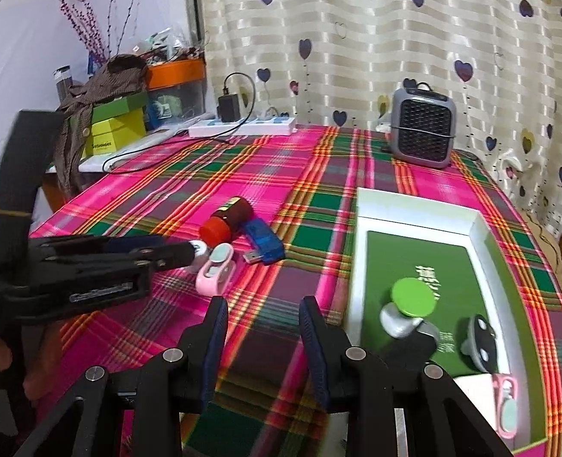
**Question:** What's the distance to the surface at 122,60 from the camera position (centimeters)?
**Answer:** 54.4 centimeters

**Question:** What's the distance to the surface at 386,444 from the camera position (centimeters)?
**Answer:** 4.2 centimeters

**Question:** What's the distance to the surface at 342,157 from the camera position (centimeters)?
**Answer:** 43.9 centimeters

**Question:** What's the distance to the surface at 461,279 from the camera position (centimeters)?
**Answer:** 20.0 centimeters

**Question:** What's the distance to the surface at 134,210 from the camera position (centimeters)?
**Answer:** 32.6 centimeters

